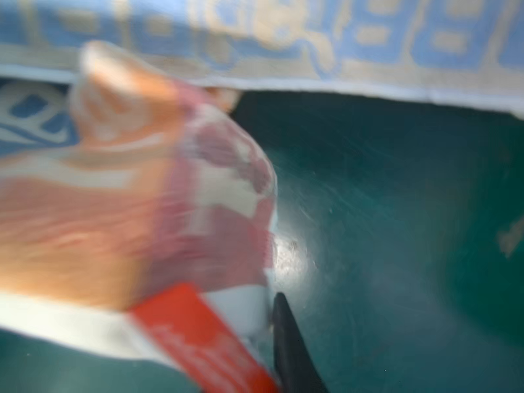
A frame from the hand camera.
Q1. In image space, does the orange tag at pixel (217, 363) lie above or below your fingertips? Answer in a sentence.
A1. The orange tag at pixel (217, 363) appears below the fingertips in the shot.

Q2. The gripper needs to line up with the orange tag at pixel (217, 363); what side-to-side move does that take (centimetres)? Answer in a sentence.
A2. The side offset from the fingertips to the orange tag at pixel (217, 363) works out to 1.0 centimetres left.

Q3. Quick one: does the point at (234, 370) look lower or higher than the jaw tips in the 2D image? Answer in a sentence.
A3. The point at (234, 370) is lower in the 2D image.

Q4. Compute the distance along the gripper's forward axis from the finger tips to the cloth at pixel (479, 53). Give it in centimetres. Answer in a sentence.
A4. Along the gripper's pointing direction, the cloth at pixel (479, 53) lies ahead of the fingertips by 6.6 centimetres.

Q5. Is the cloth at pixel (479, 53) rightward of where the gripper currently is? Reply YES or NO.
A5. YES.

